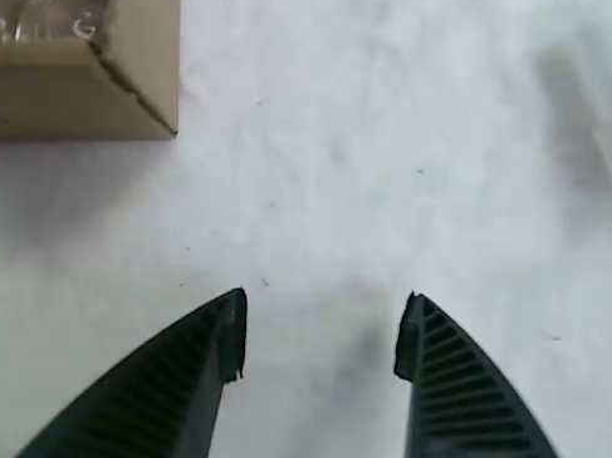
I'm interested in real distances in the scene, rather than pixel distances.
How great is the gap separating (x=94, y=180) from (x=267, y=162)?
0.053 m

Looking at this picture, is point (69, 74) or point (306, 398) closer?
point (69, 74)

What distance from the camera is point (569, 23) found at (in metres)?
0.177

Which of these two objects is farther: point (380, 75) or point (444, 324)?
point (380, 75)

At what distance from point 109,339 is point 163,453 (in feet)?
0.277

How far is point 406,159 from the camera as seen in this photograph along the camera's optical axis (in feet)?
0.564

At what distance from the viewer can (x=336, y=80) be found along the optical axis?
0.575ft

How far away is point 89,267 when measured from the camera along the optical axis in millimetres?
167

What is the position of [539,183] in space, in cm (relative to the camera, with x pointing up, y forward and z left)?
(1.3, 16.6, -6.7)

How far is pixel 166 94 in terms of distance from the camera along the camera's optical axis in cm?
15.7

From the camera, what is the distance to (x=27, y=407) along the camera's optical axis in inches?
6.35

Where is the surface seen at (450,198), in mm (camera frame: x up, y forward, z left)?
(9, 170, -43)

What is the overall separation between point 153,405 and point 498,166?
0.122m

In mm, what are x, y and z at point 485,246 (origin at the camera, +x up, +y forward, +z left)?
(-5, 164, -51)

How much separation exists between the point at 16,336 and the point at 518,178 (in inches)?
6.07

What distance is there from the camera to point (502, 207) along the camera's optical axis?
16.9 cm

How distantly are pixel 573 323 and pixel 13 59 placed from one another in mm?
152

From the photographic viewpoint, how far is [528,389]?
161 mm

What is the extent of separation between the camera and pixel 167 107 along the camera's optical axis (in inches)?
6.25

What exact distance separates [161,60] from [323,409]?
106mm
